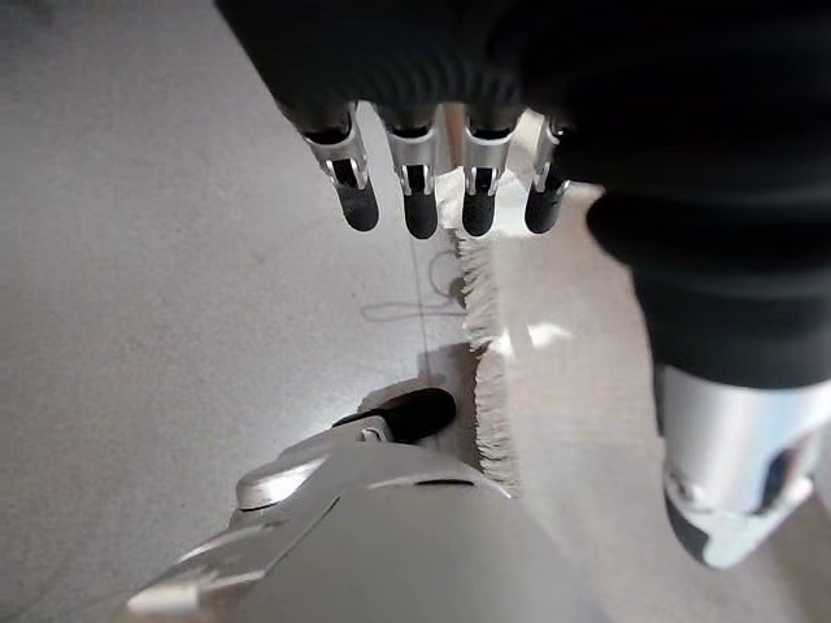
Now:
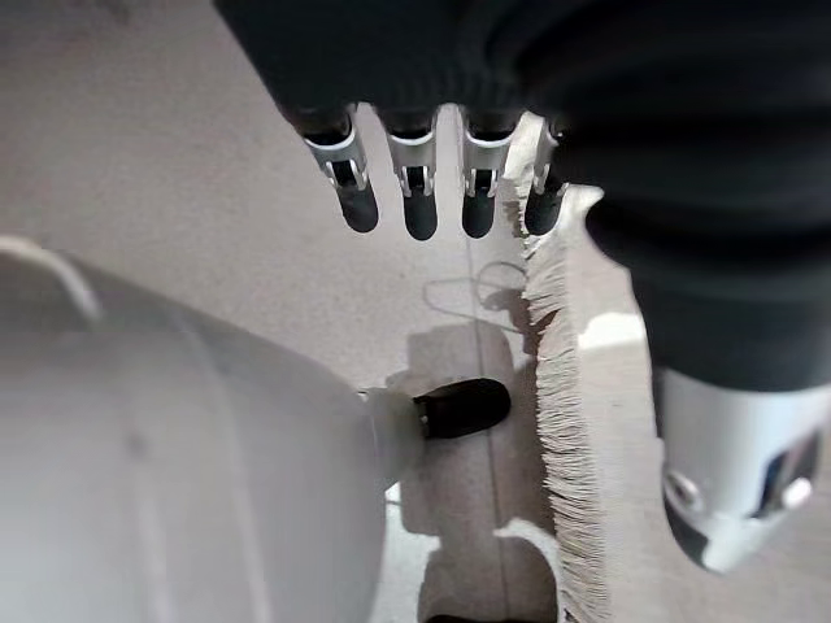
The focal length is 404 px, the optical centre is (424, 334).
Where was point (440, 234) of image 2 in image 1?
[389, 254]
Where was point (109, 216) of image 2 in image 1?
[43, 233]
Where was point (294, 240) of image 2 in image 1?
[245, 260]
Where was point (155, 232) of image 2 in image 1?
[95, 251]
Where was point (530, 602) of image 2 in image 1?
hidden
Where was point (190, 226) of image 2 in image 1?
[133, 245]
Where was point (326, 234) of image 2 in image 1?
[277, 254]
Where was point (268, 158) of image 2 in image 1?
[214, 177]
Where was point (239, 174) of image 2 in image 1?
[184, 192]
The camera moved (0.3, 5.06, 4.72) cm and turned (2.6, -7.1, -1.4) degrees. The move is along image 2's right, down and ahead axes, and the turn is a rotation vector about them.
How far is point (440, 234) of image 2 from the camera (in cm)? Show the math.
Same point in image 1: (389, 254)
Lens distortion: small
Without the rotation = (389, 254) rotated by (-2.6, 7.1, 1.4) degrees = (441, 273)
Parallax in y = 273 - 234 = 39 px
Pixels from centre = 273 - 334 = -61 px
Depth = (focal length · move down - pixels from centre · move ahead) / parallax = (404 · 5.06 - (-61) · 4.72) / 39 = (2044.24 - (-287.92)) / 39 = 2332.16 / 39 = 59.8 cm
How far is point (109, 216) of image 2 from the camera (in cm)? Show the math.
Same point in image 1: (43, 233)
Lens distortion: small
Without the rotation = (43, 233) rotated by (-2.6, 7.1, 1.4) degrees = (133, 253)
Parallax in y = 253 - 216 = 37 px
Pixels from centre = 253 - 334 = -81 px
Depth = (focal length · move down - pixels from centre · move ahead) / parallax = (404 · 5.06 - (-81) · 4.72) / 37 = (2044.24 - (-382.32)) / 37 = 2426.56 / 37 = 65.6 cm
